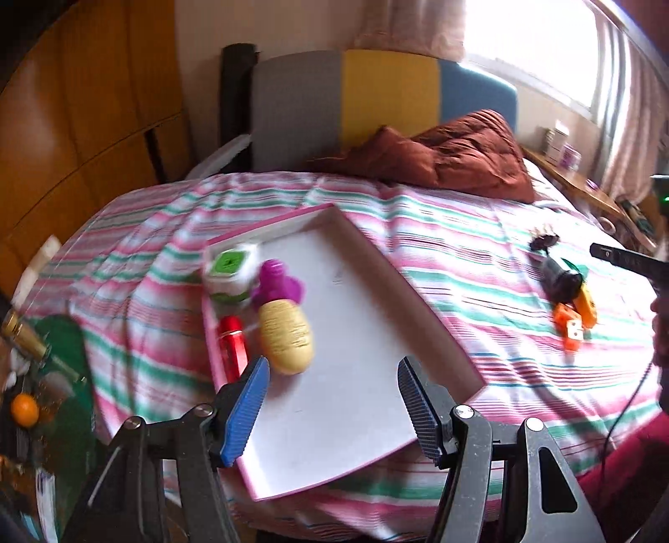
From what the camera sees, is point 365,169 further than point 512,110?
No

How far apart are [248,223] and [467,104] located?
3.139ft

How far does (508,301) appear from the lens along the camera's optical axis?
0.260 metres

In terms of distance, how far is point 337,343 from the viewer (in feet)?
0.745

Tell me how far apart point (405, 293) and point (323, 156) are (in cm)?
86.9

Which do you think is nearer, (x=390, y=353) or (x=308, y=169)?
(x=390, y=353)

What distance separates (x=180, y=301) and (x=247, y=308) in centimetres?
9.7

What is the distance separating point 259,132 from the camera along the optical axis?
0.875m

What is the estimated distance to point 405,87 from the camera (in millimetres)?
698

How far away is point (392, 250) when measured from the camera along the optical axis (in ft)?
1.070

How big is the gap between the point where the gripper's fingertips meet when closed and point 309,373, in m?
0.087

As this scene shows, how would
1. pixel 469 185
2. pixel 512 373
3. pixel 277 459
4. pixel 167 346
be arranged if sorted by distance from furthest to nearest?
pixel 469 185
pixel 167 346
pixel 512 373
pixel 277 459

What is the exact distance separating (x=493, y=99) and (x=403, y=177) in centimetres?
78.4

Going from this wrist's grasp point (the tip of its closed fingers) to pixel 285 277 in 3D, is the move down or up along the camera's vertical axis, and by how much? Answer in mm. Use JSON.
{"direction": "up", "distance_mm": 49}

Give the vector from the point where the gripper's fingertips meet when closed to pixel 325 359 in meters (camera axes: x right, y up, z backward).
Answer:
(-0.006, -0.024, -0.086)

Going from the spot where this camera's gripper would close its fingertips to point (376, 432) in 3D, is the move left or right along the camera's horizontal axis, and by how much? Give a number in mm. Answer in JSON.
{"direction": "right", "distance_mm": 34}

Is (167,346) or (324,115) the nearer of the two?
(167,346)

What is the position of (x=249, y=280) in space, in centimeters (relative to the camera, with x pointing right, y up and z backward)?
(-8.1, 1.2, -24.4)

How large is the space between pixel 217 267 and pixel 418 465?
10.05 inches

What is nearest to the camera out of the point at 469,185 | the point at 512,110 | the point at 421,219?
the point at 421,219

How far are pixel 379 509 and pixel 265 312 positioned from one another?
0.189 metres

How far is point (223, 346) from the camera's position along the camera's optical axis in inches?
7.99

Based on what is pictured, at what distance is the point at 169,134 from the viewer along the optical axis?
894 mm

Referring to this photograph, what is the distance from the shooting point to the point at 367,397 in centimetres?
19.3

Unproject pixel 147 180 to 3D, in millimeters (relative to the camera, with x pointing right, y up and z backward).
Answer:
(-838, 507, -859)

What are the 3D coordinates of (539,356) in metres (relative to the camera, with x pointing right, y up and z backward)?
(0.226, -0.070, -0.206)

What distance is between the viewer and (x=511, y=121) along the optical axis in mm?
689
